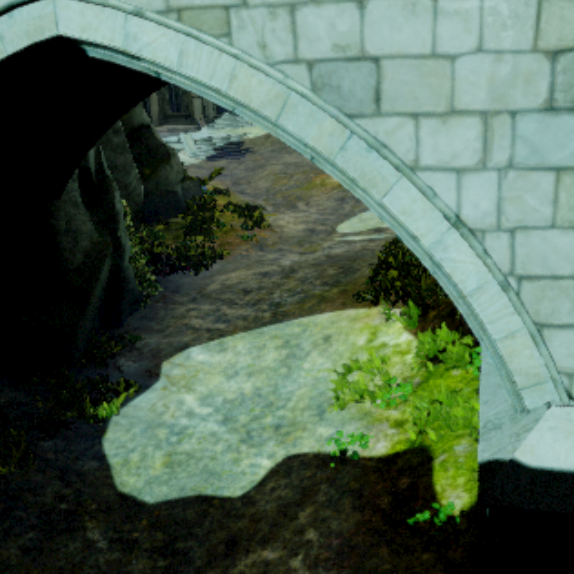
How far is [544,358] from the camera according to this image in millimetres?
4561

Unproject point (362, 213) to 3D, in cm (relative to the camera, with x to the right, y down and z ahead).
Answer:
(273, -264, 2015)

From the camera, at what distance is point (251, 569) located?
255 inches

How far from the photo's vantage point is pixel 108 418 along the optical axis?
933 centimetres

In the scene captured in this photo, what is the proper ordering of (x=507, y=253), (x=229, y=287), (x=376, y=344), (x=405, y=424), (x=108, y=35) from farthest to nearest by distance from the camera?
(x=229, y=287), (x=376, y=344), (x=405, y=424), (x=108, y=35), (x=507, y=253)

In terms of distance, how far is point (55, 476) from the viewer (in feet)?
26.7

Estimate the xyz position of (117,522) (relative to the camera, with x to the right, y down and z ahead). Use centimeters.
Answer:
(-195, 275, 745)

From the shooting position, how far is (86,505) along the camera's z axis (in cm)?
769

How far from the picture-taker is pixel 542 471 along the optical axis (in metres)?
4.40

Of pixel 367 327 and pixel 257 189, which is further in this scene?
pixel 257 189

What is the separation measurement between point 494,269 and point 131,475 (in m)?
5.82

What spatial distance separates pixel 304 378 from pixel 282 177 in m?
19.1

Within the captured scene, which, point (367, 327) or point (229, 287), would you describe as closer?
point (367, 327)

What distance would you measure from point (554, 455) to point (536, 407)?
1.49 feet

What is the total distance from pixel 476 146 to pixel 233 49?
2.04m

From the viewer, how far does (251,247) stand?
17608 mm

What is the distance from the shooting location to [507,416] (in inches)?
198

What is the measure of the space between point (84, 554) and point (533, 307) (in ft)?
18.3

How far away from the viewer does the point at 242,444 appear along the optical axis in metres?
8.46

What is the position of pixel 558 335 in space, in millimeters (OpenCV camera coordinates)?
(2208, 384, 4519)

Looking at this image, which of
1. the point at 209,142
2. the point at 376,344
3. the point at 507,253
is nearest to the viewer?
the point at 507,253

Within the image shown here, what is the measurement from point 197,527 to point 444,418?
322 centimetres

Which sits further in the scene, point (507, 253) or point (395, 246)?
point (395, 246)
